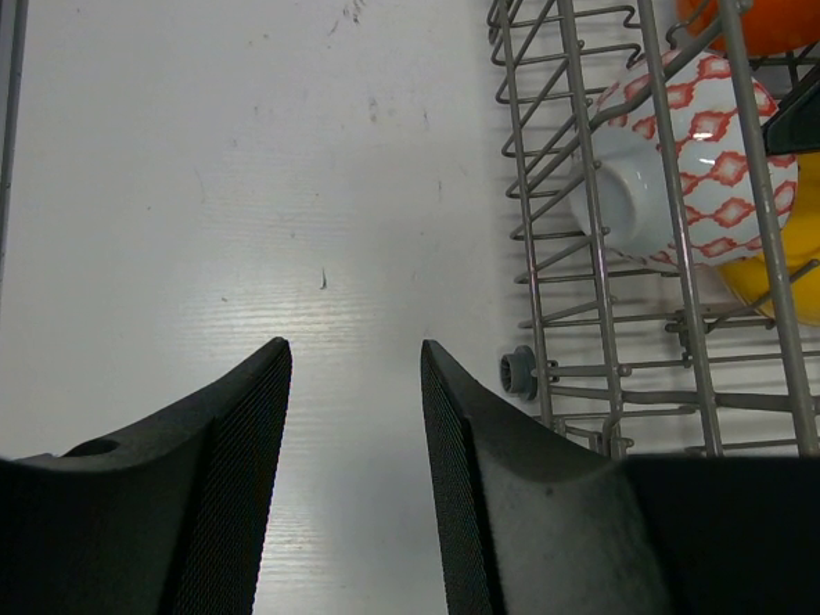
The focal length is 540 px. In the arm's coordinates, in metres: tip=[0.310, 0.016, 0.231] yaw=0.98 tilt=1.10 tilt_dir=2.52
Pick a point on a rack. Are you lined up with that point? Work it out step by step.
Rack: at (600, 304)
Spot straight below the gripper: (347, 382)
Gap right in the picture: about 0.104 m
Gap up in the picture: about 0.028 m
Picture right, in the arm's axes = (cos(yaw), sin(yaw)) = (cos(0.98), sin(0.98)) = (0.557, 0.830)
Picture up, in the arm's axes = (-sin(yaw), cos(yaw)) = (-0.830, 0.557)
Move = gap right * picture right + gap up * picture up = 0.104 * (0.557, 0.830) + 0.028 * (-0.830, 0.557) = (0.035, 0.102) m
New position = tip + move = (0.310, 0.016) + (0.035, 0.102) = (0.345, 0.118) m
Length of the move = sqrt(0.035^2 + 0.102^2) = 0.108 m
Lined up (within 0.02 m)? 0.108 >= 0.02, so no
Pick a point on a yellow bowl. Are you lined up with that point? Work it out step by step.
Yellow bowl: at (744, 276)
Spot straight below the gripper: (347, 382)
Gap right in the picture: about 0.233 m
Gap up in the picture: about 0.062 m
Picture right, in the arm's axes = (cos(yaw), sin(yaw)) = (cos(0.98), sin(0.98)) = (0.557, 0.830)
Picture up, in the arm's axes = (-sin(yaw), cos(yaw)) = (-0.830, 0.557)
Move = gap right * picture right + gap up * picture up = 0.233 * (0.557, 0.830) + 0.062 * (-0.830, 0.557) = (0.078, 0.228) m
New position = tip + move = (0.310, 0.016) + (0.078, 0.228) = (0.388, 0.244) m
Length of the move = sqrt(0.078^2 + 0.228^2) = 0.241 m
Lined up (within 0.02 m)? 0.241 >= 0.02, so no
